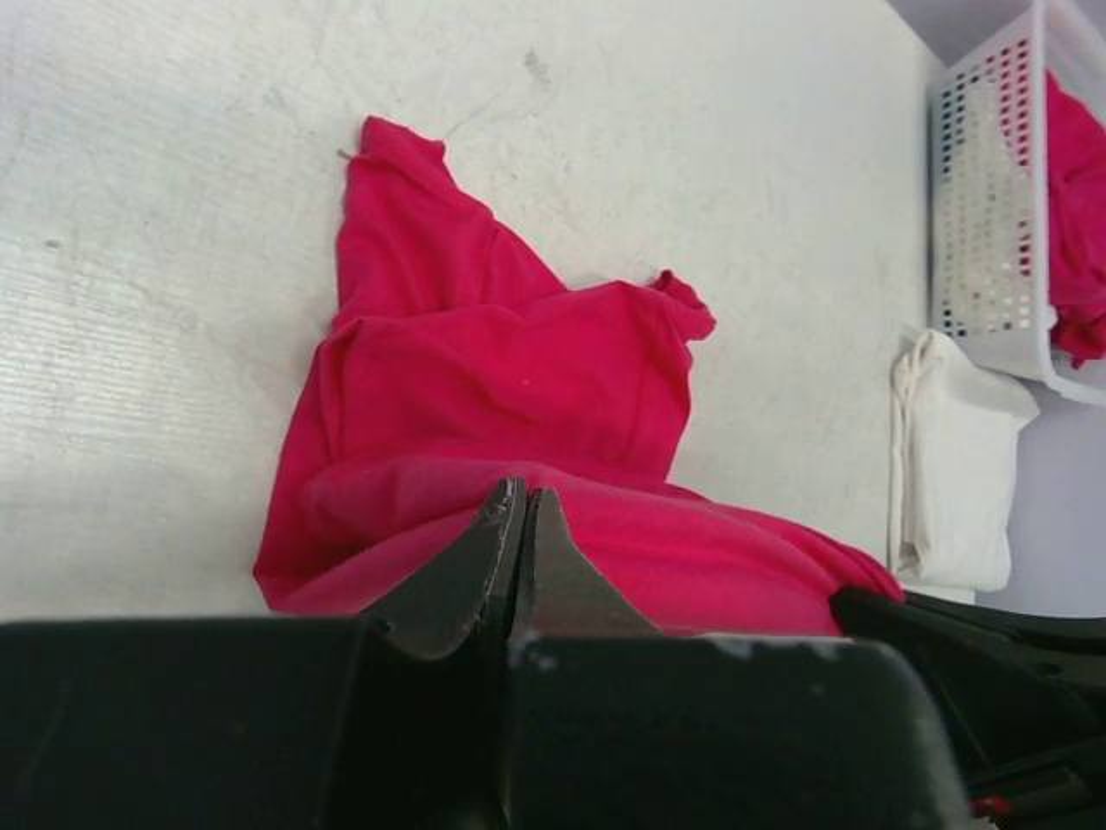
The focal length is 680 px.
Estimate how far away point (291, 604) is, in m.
0.260
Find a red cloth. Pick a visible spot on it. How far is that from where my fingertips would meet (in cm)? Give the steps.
Where the fingertips would meet: pixel (526, 501), depth: about 14.9 cm
Red cloth: pixel (1077, 137), depth: about 64.1 cm
Forward = object depth - fingertip depth = 64.1 - 14.9 = 49.2 cm
Right of the fingertips: about 50.8 cm
Down from the fingertips: about -28.9 cm
Total distance = sqrt(forward^2 + right^2 + down^2) = sqrt(49.2^2 + 50.8^2 + (-28.9)^2) = 76.4 cm
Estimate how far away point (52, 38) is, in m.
0.242
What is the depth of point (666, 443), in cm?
40.9
